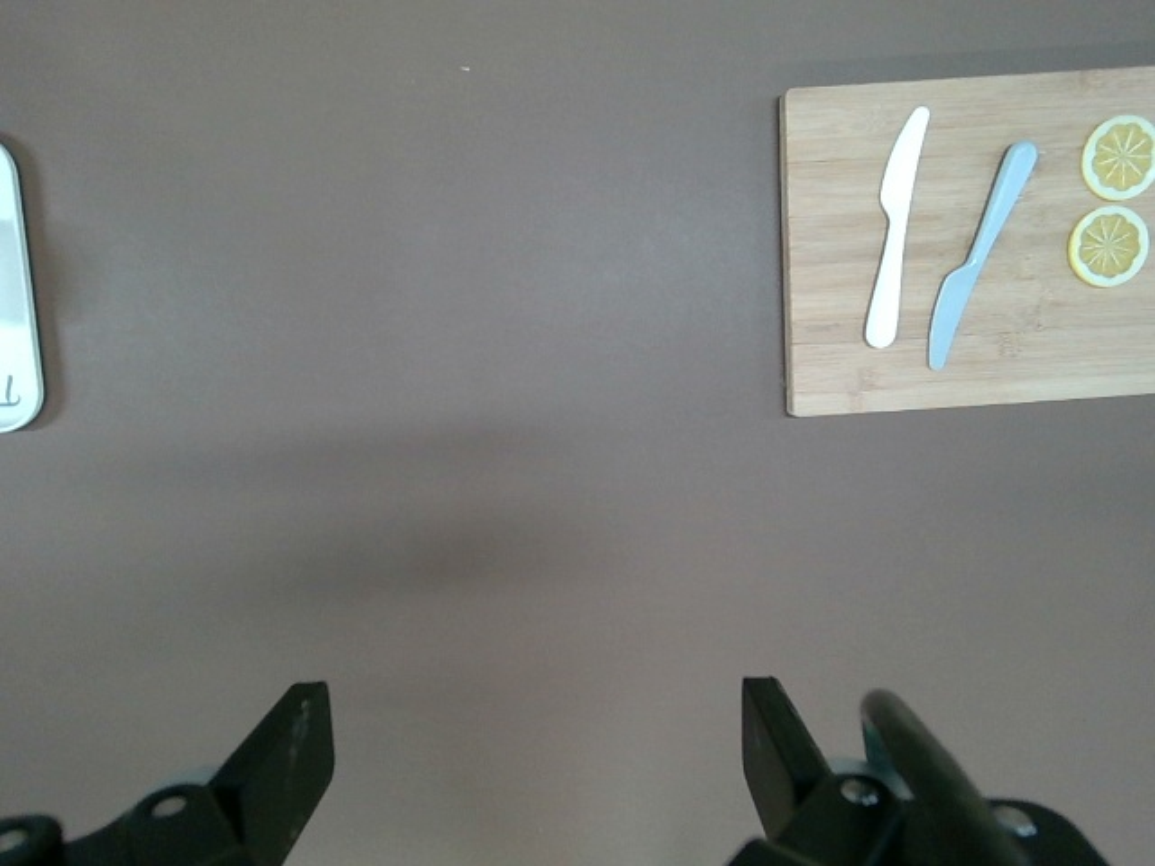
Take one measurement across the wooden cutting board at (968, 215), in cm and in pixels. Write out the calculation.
Actual size ≈ 23.9 cm
Edge pixels: (960, 78), (980, 405)
Size in pixels = √((980 - 960)² + (405 - 78)²) = 328 px
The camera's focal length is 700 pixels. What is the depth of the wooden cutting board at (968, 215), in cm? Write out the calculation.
Distance from the camera = focal length · actual size / size in pixels = 700 · 23.9 / 328 = 51.0 cm
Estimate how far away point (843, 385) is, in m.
0.526
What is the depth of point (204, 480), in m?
0.540
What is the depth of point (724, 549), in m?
0.557
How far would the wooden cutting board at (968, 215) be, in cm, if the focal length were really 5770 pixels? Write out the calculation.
Distance from the camera = focal length · actual size / size in pixels = 5770 · 23.9 / 328 = 420.4 cm
